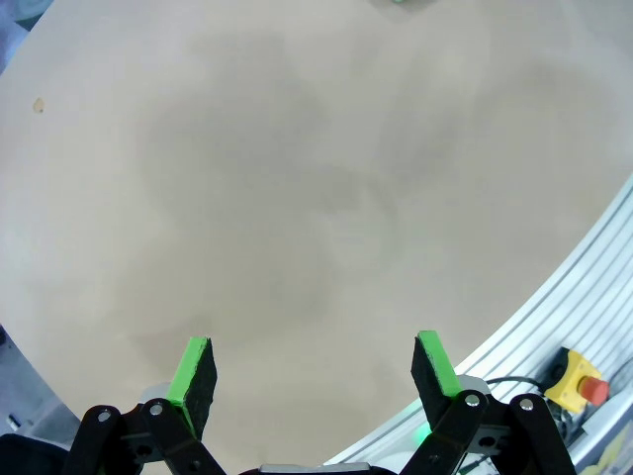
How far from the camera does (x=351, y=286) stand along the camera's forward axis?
11.99 inches

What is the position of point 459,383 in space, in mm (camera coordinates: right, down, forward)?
(46, 45, 103)

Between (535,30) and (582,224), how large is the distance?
0.653 ft

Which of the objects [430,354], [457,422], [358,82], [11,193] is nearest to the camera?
[457,422]

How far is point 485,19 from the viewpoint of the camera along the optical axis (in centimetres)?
26.3

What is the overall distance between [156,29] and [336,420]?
417mm

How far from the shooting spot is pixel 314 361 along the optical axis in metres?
0.316

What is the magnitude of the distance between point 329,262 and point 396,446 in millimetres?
353

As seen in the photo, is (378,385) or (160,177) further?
(378,385)

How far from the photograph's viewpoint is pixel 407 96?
0.914 ft

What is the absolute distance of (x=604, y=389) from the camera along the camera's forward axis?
354 millimetres

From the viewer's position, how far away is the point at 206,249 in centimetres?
30.4

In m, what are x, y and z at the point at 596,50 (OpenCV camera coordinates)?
(0.304, -0.208, 0.259)

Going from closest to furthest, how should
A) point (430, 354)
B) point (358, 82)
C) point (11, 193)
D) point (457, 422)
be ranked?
point (457, 422) → point (430, 354) → point (358, 82) → point (11, 193)

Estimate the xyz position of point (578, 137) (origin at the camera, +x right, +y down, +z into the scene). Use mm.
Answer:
(259, -105, 276)

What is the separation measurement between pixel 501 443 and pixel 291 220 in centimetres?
23.7

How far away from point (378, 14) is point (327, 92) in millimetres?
89

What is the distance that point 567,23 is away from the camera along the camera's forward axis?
25.7cm

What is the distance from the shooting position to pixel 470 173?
287 mm

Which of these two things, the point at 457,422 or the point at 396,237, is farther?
the point at 396,237

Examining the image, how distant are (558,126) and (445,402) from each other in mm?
307

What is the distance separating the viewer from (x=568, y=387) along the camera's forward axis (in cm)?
39.7
